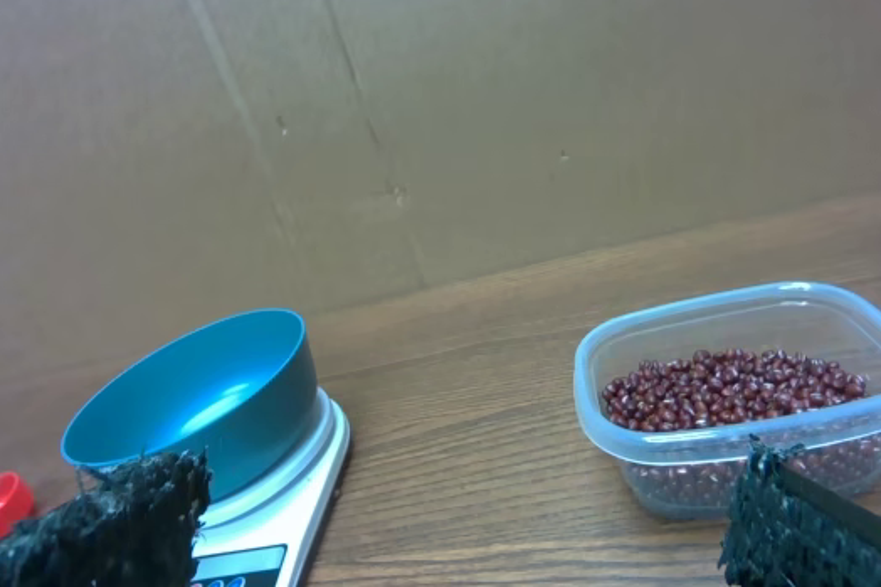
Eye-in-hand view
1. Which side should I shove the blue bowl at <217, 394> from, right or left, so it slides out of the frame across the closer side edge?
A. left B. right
B.
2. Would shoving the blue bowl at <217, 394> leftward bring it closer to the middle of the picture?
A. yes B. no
B.
